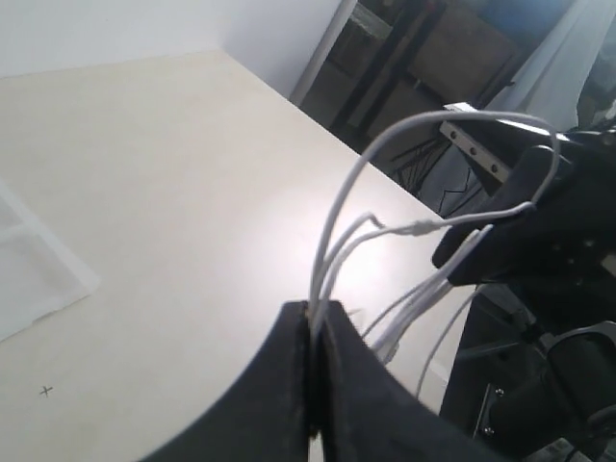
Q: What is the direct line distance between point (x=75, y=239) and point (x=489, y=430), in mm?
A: approx 501 millimeters
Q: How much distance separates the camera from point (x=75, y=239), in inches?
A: That's 19.7 inches.
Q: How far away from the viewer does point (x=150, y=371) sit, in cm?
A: The depth is 43.6 centimeters.
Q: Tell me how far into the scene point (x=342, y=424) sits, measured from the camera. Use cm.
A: Roughly 6.7 centimeters.
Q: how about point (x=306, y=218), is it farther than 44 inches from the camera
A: no
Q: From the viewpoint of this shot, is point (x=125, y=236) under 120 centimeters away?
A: yes
